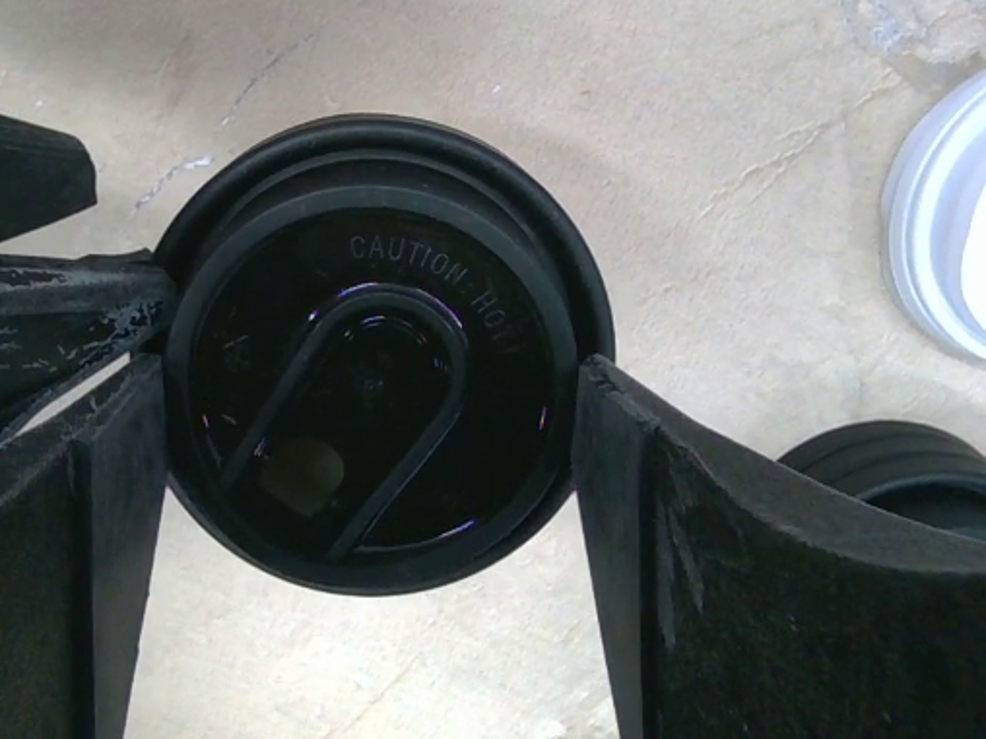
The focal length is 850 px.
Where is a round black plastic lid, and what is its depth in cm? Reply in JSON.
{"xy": [391, 322], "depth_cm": 14.0}
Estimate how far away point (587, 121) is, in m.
0.236
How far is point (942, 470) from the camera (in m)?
0.228
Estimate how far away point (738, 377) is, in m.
0.256
